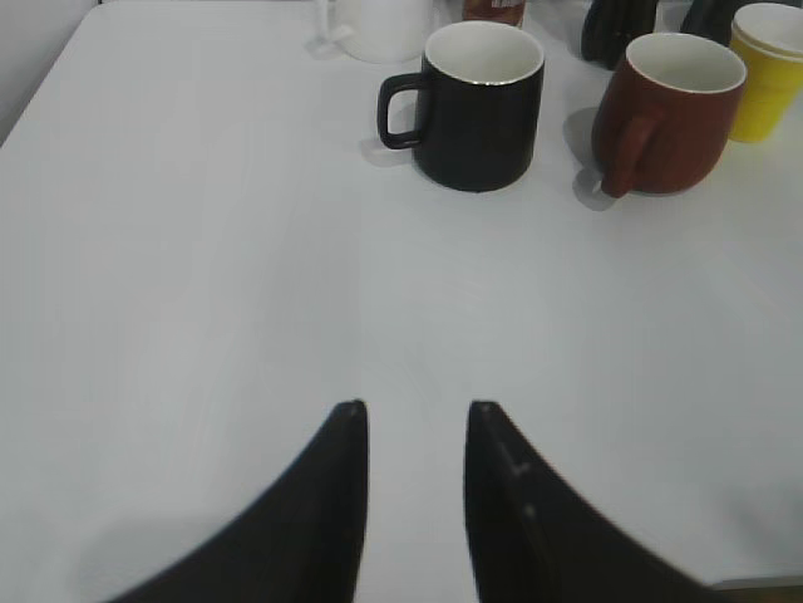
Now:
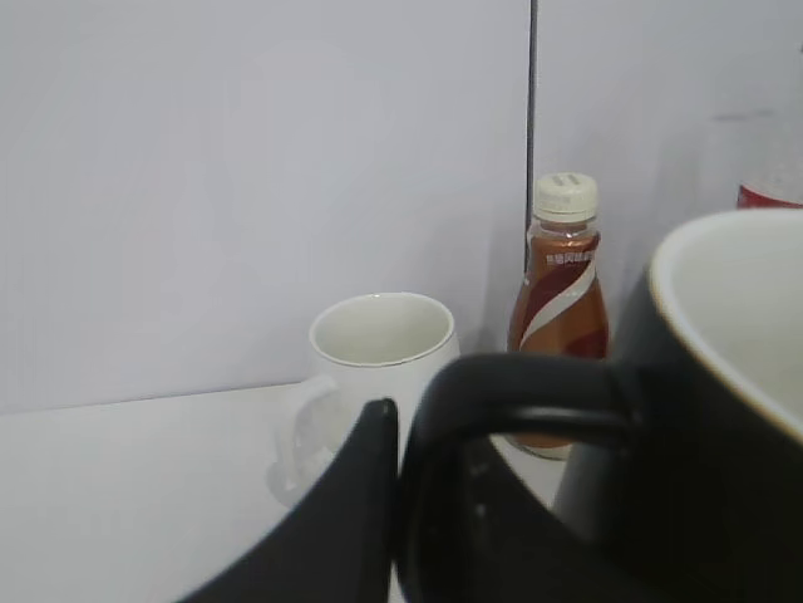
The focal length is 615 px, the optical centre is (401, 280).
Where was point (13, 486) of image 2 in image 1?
[142, 36]
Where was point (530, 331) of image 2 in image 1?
out of view
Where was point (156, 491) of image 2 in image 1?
[235, 46]
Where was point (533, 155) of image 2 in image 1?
out of view
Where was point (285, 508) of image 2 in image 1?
[316, 60]
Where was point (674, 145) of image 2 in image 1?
out of view
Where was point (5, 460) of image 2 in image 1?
[131, 23]
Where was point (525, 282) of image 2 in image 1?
out of view
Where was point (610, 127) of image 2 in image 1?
out of view
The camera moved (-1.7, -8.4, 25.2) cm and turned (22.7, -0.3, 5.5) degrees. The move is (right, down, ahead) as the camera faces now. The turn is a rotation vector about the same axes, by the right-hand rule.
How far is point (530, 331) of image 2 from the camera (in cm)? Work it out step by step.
Same point in image 1: out of view, so can't triangulate
Depth ≈ 34.3 cm
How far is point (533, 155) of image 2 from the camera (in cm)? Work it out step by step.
Same point in image 1: out of view, so can't triangulate
Depth ≈ 40.2 cm
